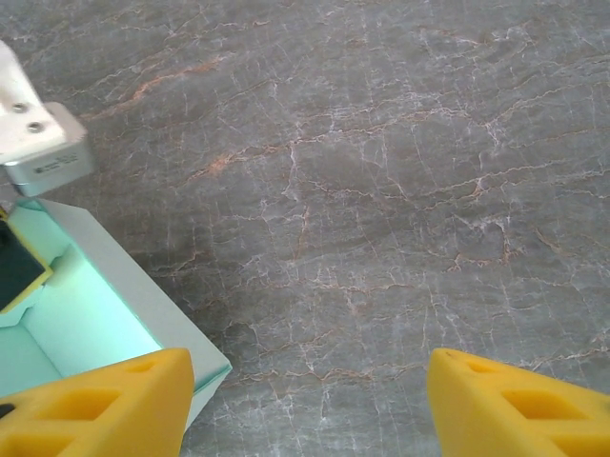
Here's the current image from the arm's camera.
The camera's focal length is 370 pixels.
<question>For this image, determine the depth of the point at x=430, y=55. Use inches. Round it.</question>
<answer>It's 12 inches away.</answer>
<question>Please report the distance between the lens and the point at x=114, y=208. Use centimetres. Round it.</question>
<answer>Approximately 30 centimetres.</answer>
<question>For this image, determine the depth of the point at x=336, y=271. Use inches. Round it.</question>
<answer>The camera is 10 inches from the point at x=336, y=271.</answer>
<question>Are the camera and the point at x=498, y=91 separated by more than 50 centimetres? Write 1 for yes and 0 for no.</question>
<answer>0</answer>
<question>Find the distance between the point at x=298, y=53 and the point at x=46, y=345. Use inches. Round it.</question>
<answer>Around 11 inches, point to point.</answer>
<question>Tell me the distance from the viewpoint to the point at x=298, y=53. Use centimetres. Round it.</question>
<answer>The point at x=298, y=53 sits about 32 centimetres away.</answer>
